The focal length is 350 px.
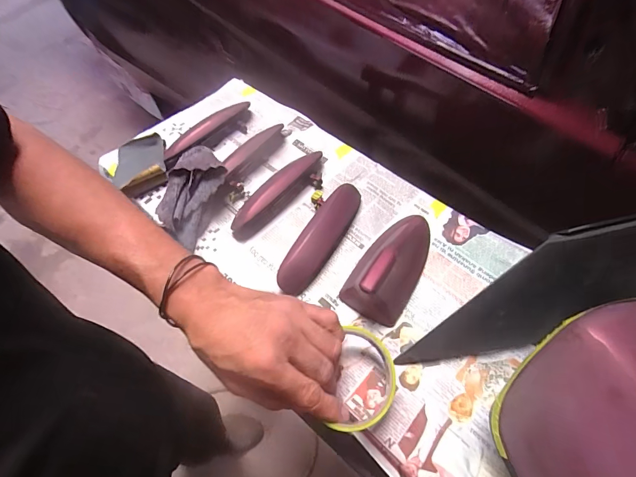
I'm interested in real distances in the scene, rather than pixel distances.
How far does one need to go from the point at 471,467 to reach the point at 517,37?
514mm

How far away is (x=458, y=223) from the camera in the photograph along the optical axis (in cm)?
42.4

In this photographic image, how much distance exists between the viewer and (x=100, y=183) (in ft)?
1.051

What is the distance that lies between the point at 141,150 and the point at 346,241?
332 millimetres

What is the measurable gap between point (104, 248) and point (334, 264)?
232 millimetres

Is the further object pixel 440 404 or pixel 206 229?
pixel 206 229

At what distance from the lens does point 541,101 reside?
19.54 inches

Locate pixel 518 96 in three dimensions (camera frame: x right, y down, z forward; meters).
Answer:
(0.293, -0.207, 0.512)

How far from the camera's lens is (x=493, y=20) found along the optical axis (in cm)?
48.6

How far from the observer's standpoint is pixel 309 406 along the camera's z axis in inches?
10.94

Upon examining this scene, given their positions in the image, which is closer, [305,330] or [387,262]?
[305,330]

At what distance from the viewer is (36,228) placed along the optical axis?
321 mm

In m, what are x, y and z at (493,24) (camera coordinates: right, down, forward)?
(0.245, -0.298, 0.490)

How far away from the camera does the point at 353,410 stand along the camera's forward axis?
33.0 cm

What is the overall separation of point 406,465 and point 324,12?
0.768m

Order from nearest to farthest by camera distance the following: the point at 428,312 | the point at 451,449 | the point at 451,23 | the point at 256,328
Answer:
the point at 256,328 < the point at 451,449 < the point at 428,312 < the point at 451,23

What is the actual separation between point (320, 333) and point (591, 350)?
0.190m

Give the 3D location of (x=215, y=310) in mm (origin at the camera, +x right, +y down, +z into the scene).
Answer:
(-85, 60, 292)

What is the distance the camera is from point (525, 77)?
0.499 metres

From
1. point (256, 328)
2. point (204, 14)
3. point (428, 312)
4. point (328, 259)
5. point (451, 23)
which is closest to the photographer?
point (256, 328)

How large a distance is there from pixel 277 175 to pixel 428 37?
338 millimetres

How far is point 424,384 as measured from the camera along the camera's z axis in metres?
0.337

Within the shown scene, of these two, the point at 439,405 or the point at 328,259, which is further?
the point at 328,259
